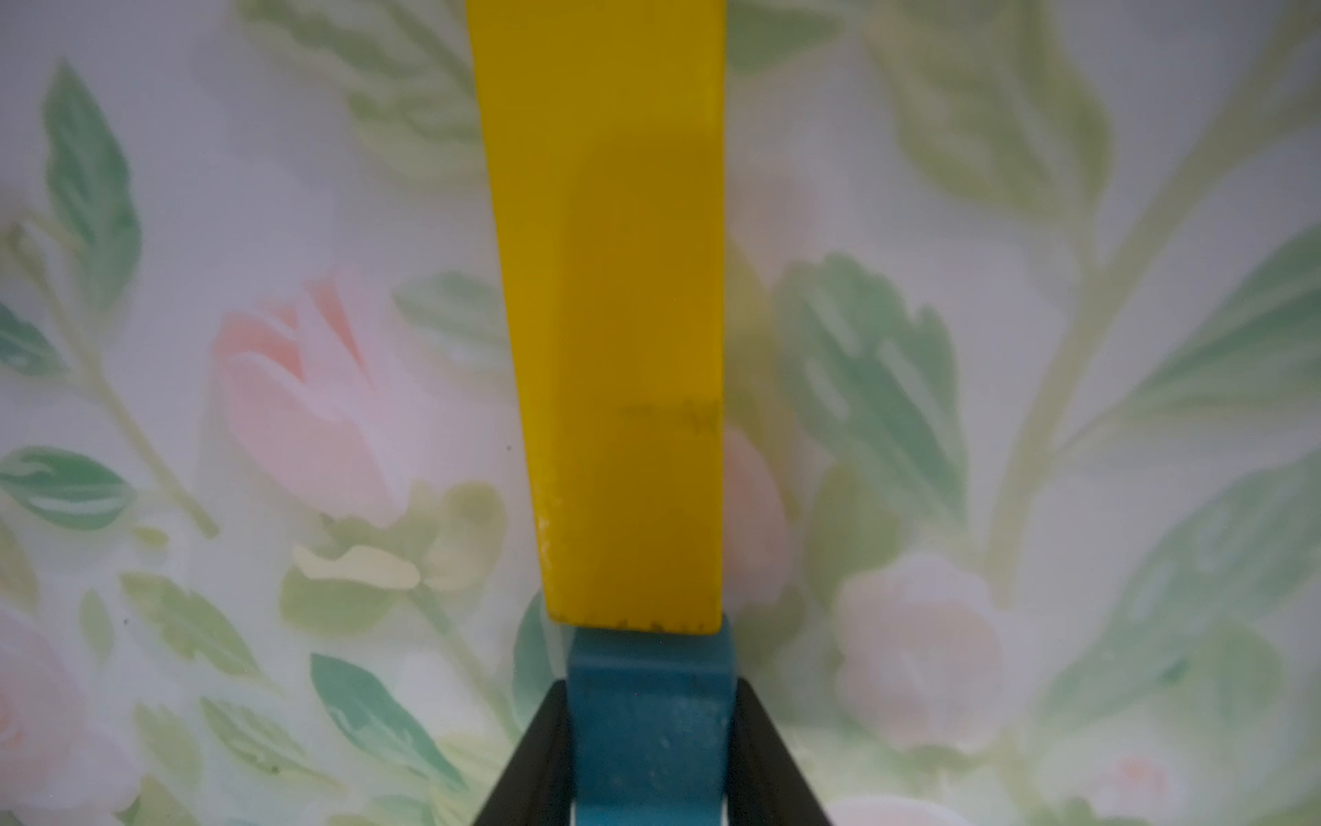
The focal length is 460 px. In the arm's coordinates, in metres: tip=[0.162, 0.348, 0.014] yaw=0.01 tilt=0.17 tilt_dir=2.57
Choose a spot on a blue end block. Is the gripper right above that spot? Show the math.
Blue end block: at (649, 683)
Spot straight below the gripper: (654, 686)
Error right in the picture ~ 0.001 m
Error up in the picture ~ 0.017 m
Picture right, in the arm's axes = (cos(yaw), sin(yaw)) = (cos(0.01), sin(0.01)) = (1.000, 0.010)
Picture up, in the arm's axes = (-sin(yaw), cos(yaw)) = (-0.010, 1.000)
Move = error right * picture right + error up * picture up = 0.001 * (1.000, 0.010) + 0.017 * (-0.010, 1.000) = (0.001, 0.017) m
New position = tip + move = (0.162, 0.348) + (0.001, 0.017) = (0.163, 0.365) m
Distance to move = sqrt(0.001**2 + 0.017**2) = 0.017 m
Lined up (within 0.02 m)? 0.017 < 0.02, so yes
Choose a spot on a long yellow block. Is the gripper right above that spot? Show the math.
Long yellow block: at (644, 428)
Spot straight below the gripper: (654, 686)
Error right in the picture ~ 0.000 m
Error up in the picture ~ 0.057 m
Picture right, in the arm's axes = (cos(yaw), sin(yaw)) = (cos(0.01), sin(0.01)) = (1.000, 0.010)
Picture up, in the arm's axes = (-sin(yaw), cos(yaw)) = (-0.010, 1.000)
Move = error right * picture right + error up * picture up = 0.000 * (1.000, 0.010) + 0.057 * (-0.010, 1.000) = (-0.001, 0.057) m
New position = tip + move = (0.162, 0.348) + (-0.001, 0.057) = (0.161, 0.405) m
Distance to move = sqrt((-0.001)**2 + 0.057**2) = 0.057 m
Lined up (within 0.02 m)? 0.057 >= 0.02, so no
